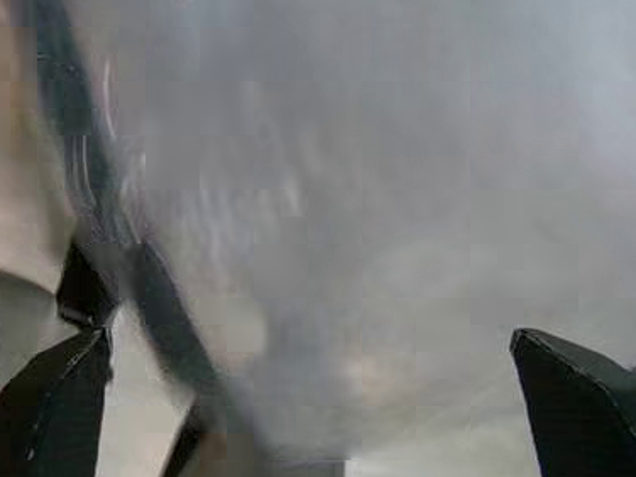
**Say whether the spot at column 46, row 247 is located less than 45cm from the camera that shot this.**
no

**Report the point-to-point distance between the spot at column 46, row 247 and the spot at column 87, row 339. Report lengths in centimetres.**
54.0cm

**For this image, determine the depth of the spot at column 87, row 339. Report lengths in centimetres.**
10.3cm

